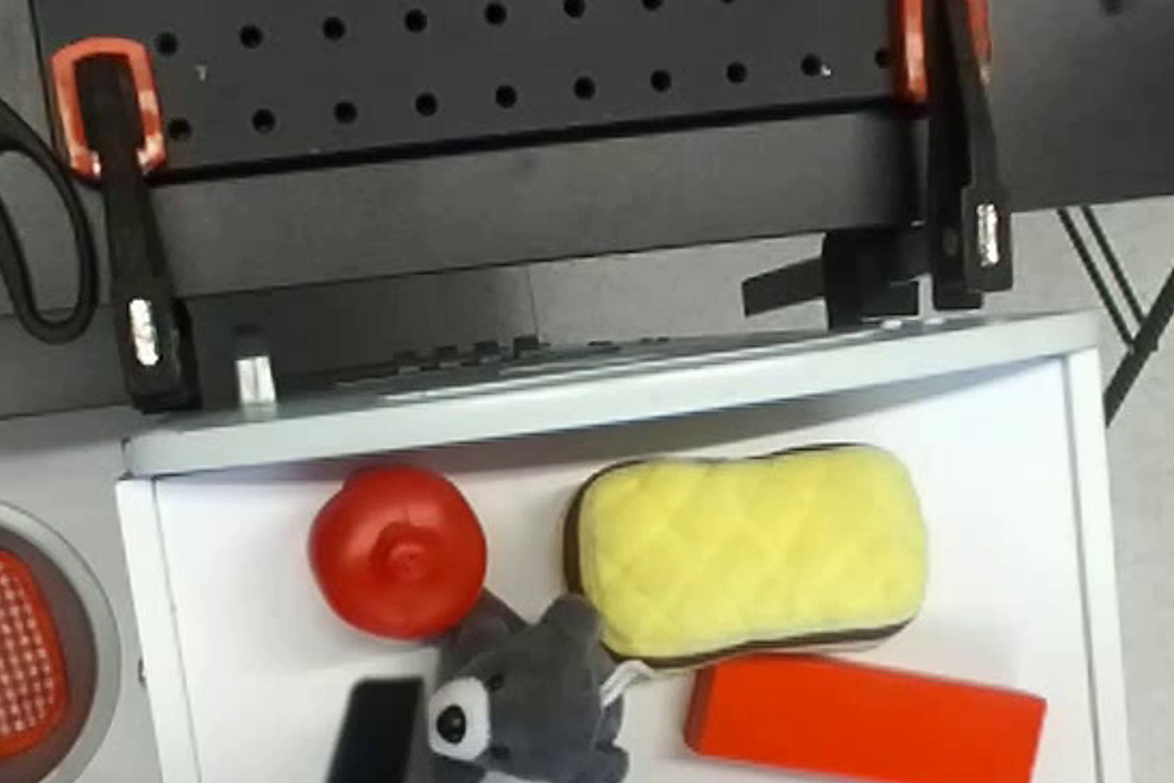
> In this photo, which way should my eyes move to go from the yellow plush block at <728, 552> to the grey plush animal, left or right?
Left.
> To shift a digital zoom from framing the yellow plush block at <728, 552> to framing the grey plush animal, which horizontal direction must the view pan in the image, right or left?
Left.
